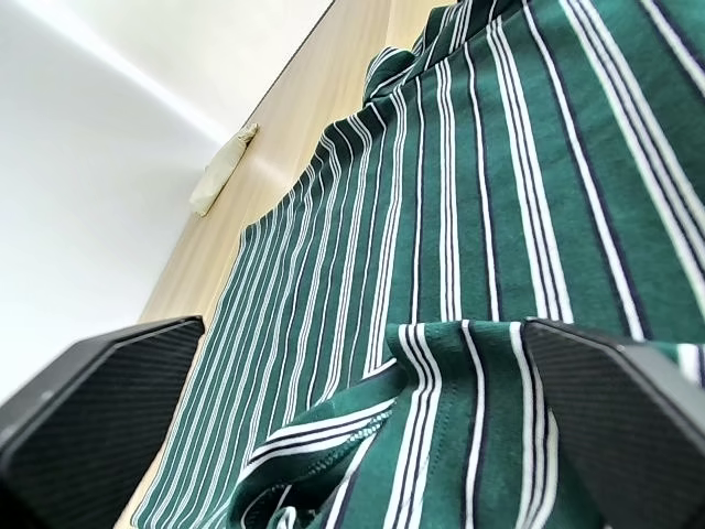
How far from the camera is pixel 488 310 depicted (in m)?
0.13

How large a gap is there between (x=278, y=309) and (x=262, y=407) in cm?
7.9

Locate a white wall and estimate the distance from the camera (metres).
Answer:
(89, 166), 0.715 metres

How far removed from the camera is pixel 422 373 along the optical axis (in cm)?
12.5

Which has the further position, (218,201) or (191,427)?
(218,201)

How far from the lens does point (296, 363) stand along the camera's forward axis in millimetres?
217

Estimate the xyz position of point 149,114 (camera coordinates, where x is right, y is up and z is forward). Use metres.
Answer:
(-0.511, 0.424, 0.820)

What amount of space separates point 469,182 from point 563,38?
0.268 feet

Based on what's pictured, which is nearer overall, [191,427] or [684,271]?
[684,271]

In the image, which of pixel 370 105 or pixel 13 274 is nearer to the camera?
pixel 370 105

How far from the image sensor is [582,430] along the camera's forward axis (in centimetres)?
6.6

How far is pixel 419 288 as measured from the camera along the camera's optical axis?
16.0 centimetres

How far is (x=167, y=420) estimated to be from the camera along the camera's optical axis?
0.08m

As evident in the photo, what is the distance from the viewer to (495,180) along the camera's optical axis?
0.508ft

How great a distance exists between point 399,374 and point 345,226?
0.14 m

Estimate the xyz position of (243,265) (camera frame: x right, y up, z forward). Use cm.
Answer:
(-13.1, 2.5, 38.3)

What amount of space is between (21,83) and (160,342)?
3.178ft

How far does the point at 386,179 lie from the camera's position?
22.8cm
